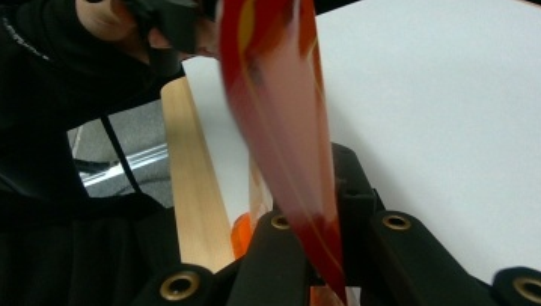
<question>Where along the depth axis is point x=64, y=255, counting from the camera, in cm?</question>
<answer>33.7 cm from the camera.</answer>
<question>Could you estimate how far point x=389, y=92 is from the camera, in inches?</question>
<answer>Estimated at 15.1 in.</answer>
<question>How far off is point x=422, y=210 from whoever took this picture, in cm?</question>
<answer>Roughly 26.6 cm.</answer>
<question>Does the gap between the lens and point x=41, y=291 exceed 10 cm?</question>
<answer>yes</answer>
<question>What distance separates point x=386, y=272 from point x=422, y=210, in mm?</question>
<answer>Roughly 231 mm in a straight line.</answer>
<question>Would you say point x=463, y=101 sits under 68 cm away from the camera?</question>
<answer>yes</answer>
